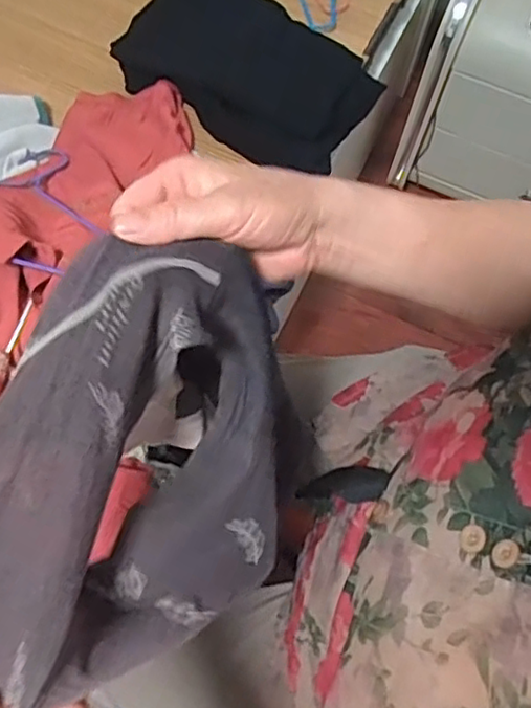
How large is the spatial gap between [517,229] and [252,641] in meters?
0.388

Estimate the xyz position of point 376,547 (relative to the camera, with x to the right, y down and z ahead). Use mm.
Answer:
(56, 95, 347)

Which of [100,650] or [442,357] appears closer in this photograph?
[100,650]

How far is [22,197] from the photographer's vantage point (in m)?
0.738

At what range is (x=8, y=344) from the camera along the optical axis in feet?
2.137

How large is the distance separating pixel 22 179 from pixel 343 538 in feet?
1.824

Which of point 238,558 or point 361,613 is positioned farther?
point 238,558

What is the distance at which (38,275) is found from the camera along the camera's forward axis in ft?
2.185

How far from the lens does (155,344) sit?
336mm

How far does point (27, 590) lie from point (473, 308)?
287mm

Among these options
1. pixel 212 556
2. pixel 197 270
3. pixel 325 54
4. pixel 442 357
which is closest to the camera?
pixel 197 270

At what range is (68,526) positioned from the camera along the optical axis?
0.322 meters

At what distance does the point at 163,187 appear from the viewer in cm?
34.8

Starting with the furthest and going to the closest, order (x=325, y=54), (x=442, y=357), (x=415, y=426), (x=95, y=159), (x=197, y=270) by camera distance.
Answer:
(x=325, y=54) → (x=95, y=159) → (x=442, y=357) → (x=415, y=426) → (x=197, y=270)

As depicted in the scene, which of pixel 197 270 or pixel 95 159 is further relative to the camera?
pixel 95 159

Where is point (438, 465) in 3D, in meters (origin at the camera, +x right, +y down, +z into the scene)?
(0.086, 0.055, 0.341)

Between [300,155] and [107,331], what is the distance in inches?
22.97

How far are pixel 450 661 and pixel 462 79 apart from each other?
2.940 feet

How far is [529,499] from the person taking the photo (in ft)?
0.984

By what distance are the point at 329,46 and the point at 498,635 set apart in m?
0.825

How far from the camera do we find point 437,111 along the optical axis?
3.479ft

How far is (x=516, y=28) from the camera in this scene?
2.885 ft

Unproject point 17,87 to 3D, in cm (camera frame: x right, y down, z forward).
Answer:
(-34.3, -36.9, 89.6)
